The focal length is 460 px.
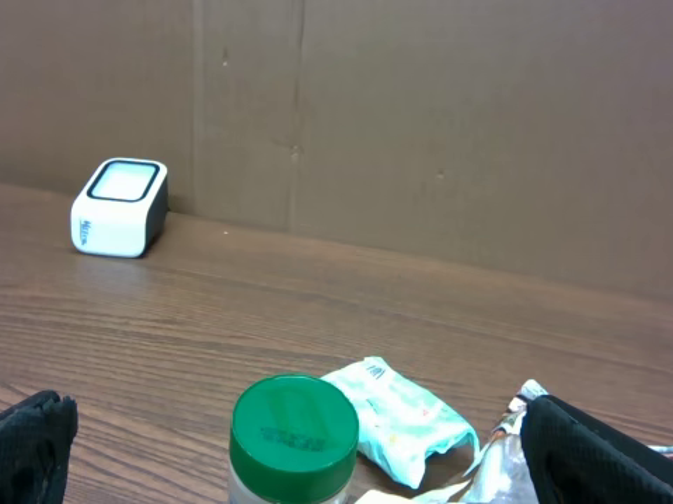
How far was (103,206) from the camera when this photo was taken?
1.677 feet

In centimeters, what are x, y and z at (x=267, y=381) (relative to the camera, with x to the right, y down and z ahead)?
(-3.8, 7.1, 24.8)

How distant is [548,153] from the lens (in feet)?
1.803

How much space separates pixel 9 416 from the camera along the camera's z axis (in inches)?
2.91

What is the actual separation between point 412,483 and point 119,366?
24.5cm

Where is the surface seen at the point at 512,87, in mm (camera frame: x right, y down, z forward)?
(200, -188, 530)

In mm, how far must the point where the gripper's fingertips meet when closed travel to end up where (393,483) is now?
237

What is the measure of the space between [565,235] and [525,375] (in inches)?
9.48

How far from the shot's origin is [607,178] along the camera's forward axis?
54.9cm

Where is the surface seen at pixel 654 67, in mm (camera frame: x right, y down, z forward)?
(335, -195, 499)

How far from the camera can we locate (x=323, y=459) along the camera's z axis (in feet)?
0.683

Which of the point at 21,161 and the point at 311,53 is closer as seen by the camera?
the point at 311,53

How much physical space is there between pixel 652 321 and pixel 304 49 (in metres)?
0.516

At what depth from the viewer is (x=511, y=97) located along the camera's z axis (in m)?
0.534

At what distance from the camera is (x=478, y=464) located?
30.1 centimetres

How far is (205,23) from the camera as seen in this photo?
562mm

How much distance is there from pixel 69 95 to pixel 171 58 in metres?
0.184

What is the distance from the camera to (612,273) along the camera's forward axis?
0.592 m

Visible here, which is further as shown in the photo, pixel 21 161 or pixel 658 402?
pixel 21 161

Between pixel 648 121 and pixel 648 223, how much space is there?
12.1 centimetres

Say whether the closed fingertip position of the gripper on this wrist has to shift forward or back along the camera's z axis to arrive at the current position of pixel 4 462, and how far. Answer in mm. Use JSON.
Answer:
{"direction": "back", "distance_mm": 24}

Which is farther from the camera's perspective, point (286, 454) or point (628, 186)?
point (628, 186)

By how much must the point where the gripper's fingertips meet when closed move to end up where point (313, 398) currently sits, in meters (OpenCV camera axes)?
(-0.006, 0.043, 0.146)

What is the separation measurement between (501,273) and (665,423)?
25.6 cm

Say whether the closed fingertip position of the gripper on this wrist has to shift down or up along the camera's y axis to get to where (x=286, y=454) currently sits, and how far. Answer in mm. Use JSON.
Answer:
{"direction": "down", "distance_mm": 59}

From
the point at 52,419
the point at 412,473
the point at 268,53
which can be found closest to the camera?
the point at 52,419

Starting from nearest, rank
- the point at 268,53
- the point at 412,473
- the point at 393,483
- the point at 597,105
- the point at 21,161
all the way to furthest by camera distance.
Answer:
the point at 412,473 → the point at 393,483 → the point at 597,105 → the point at 268,53 → the point at 21,161
